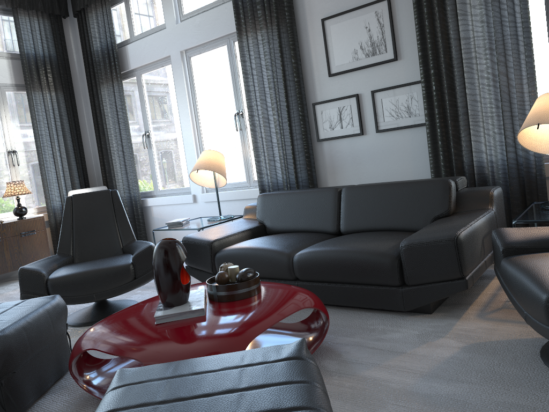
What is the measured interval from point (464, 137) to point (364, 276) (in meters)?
1.38

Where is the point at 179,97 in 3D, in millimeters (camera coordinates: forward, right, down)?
(4963, -989, -930)

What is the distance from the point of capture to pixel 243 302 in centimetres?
200

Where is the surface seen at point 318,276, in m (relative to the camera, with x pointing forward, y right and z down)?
(2.61, 0.24, 0.49)

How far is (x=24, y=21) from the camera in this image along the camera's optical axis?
529 centimetres

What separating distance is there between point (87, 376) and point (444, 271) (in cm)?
165

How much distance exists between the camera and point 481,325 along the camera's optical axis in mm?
2139

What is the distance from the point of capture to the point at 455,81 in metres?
3.23

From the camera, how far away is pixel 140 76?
5.34 m

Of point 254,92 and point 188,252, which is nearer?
point 188,252

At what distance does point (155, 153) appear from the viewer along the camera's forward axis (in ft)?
17.7

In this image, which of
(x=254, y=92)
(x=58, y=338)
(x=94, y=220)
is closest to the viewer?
(x=58, y=338)

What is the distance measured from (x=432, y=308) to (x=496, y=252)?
0.48 metres

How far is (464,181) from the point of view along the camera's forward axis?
2.91 m

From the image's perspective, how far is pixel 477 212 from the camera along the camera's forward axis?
263 centimetres

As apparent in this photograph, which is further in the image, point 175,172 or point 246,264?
point 175,172

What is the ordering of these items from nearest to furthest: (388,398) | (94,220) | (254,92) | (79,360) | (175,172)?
(388,398)
(79,360)
(94,220)
(254,92)
(175,172)

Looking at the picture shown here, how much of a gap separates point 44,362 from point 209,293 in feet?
2.61

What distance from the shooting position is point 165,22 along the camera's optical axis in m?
4.98

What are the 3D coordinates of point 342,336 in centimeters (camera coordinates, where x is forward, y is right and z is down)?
(224, 32, 70)

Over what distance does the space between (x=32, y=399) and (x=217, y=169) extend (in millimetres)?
2249

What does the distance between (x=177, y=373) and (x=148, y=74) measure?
180 inches

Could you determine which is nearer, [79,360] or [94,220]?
[79,360]
